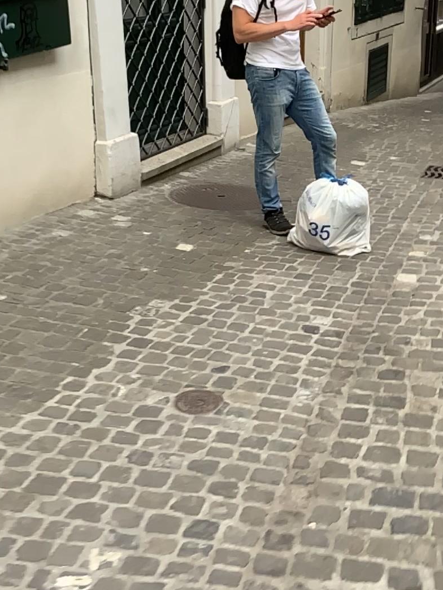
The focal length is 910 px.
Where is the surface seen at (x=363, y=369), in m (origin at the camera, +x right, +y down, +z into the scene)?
(0.54, 0.28, 3.45)

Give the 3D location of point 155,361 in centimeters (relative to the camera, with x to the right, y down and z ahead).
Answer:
(-25, 25, 352)

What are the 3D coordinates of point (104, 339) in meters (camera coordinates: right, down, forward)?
(-0.47, 0.18, 3.71)

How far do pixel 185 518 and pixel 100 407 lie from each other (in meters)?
0.71

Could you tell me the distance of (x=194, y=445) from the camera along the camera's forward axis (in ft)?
9.63

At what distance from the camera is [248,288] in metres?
4.27

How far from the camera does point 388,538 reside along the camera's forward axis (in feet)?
8.07

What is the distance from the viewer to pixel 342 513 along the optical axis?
2.58 metres

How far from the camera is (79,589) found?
230 cm

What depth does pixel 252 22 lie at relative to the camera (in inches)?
186

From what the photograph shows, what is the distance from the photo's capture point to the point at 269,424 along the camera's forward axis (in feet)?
10.1

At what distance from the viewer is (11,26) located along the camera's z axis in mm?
4687

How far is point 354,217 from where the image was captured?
4802 mm
